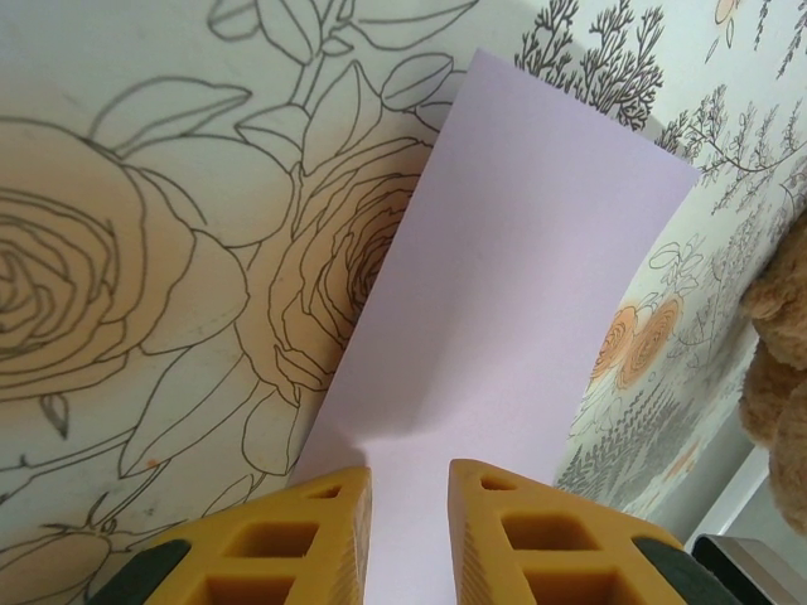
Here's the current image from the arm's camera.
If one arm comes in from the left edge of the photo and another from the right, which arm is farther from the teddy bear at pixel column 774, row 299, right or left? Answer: left
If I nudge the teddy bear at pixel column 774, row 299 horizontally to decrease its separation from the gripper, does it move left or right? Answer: left
